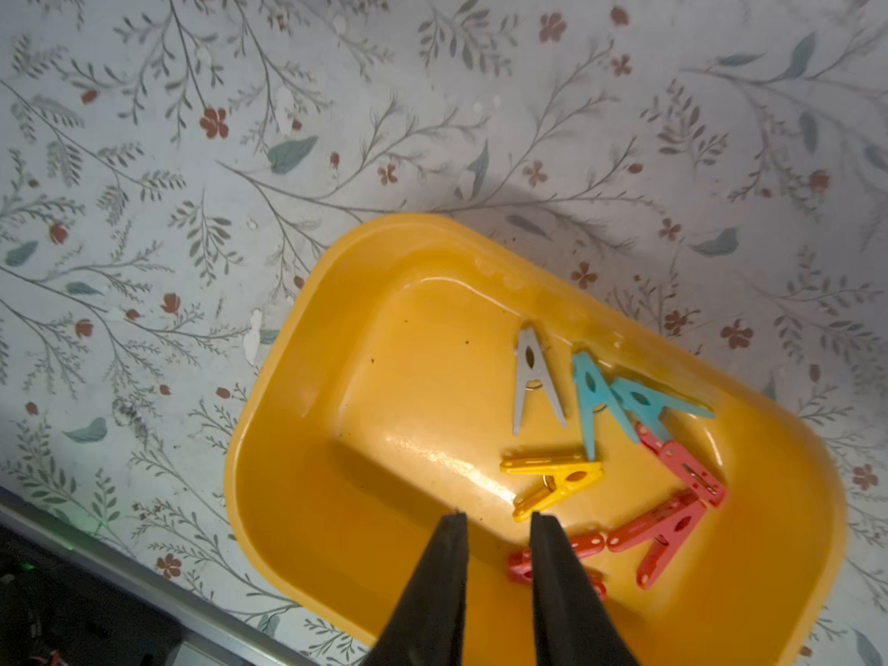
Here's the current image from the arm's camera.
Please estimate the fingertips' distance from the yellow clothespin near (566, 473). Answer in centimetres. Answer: 12.0 cm
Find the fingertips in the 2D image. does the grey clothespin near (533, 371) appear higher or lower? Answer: higher
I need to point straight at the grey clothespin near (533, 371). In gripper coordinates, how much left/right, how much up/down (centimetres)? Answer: 1.8 cm right; 2.6 cm down
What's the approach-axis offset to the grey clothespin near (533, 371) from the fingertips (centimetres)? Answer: 11.4 cm
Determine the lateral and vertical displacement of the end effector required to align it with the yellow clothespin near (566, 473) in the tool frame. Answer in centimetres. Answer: 3.7 cm right; 7.2 cm down
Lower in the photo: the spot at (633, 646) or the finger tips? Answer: the spot at (633, 646)
